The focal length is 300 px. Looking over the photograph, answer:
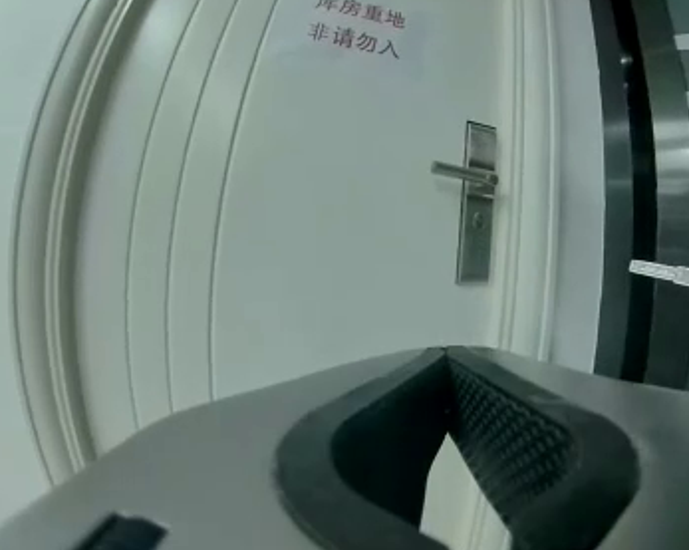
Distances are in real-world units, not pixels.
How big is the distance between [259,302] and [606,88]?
93.2cm

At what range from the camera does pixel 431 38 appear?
0.480m

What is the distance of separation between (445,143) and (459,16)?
1.056ft

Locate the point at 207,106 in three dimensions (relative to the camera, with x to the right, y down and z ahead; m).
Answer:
(-0.264, -0.283, 0.494)

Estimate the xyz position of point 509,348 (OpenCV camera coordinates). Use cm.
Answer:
(31.5, 16.1, 54.3)

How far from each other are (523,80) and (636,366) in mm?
729

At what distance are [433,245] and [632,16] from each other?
2.823ft

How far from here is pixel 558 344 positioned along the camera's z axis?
0.548m

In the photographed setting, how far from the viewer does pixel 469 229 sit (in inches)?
20.96

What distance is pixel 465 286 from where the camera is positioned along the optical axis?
21.90 inches

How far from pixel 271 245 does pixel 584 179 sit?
0.677 meters

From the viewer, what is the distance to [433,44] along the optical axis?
483 mm

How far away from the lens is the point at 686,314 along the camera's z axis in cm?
39.5

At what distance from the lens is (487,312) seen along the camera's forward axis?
56.5 cm

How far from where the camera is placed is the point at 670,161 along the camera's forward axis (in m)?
0.375

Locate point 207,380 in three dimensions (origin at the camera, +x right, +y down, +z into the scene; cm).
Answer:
(-24.8, 19.0, 55.7)

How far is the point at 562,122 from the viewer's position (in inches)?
18.91

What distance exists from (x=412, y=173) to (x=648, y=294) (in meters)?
0.610
